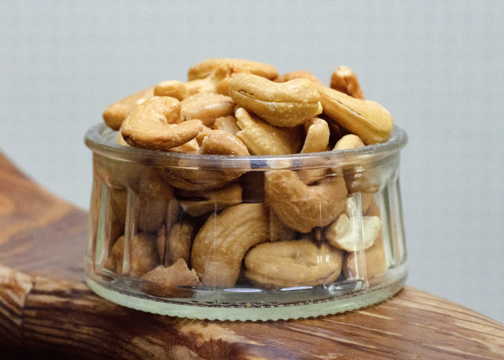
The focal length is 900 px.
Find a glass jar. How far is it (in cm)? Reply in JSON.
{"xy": [246, 230], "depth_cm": 22.6}
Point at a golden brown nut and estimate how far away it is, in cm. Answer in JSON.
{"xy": [292, 264], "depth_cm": 22.6}
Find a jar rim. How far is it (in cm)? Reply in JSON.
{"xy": [255, 163], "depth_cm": 22.1}
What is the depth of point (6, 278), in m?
0.272
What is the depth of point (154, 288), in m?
0.232
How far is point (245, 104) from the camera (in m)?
0.232
